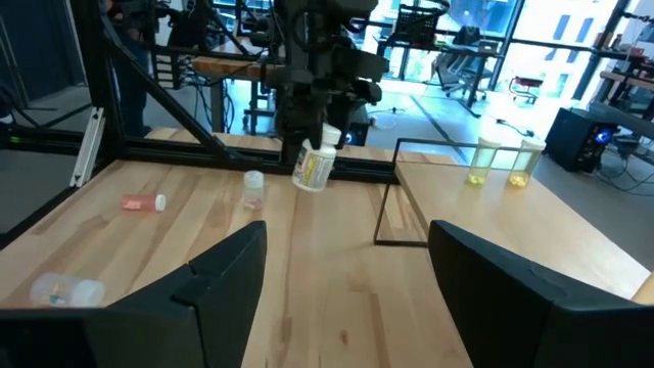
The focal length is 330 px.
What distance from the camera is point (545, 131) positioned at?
3641 mm

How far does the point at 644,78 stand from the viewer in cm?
279.2

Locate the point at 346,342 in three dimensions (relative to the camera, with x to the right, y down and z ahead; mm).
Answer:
(24, 180, 367)

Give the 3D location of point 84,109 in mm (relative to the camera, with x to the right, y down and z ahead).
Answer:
(-2121, -623, 2891)

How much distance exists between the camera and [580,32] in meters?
4.192

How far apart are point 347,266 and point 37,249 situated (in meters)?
0.415

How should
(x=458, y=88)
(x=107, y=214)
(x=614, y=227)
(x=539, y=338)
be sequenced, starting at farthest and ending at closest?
(x=458, y=88) > (x=614, y=227) > (x=107, y=214) > (x=539, y=338)

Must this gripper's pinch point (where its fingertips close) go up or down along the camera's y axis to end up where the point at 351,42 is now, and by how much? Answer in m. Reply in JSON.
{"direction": "up", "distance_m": 0.202}

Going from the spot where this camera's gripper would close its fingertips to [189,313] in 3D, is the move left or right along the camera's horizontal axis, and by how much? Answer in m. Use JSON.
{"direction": "left", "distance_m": 0.034}

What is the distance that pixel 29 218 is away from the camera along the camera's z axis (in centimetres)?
48.2

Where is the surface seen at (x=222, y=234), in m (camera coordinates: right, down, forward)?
(-0.156, 0.081, 0.502)

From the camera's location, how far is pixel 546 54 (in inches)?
169.66

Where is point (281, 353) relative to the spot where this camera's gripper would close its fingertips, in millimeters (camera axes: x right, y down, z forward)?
(-57, 163, 239)

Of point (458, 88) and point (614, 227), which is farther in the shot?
point (458, 88)

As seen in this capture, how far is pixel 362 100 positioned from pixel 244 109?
2636 millimetres

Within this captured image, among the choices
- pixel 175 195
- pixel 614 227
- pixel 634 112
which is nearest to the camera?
pixel 175 195

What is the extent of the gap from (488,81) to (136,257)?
5.117 m

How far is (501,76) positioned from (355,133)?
11.542 ft

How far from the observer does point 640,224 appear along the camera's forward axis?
221.8 centimetres

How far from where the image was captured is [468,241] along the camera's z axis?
90 mm

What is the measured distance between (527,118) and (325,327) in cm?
455.1

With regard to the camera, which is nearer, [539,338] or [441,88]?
[539,338]

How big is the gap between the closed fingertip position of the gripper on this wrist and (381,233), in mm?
449

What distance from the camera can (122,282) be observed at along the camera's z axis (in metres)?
0.402

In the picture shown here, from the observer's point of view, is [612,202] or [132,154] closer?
[132,154]

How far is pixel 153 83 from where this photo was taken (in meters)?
0.596

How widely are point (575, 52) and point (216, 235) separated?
529.7 cm
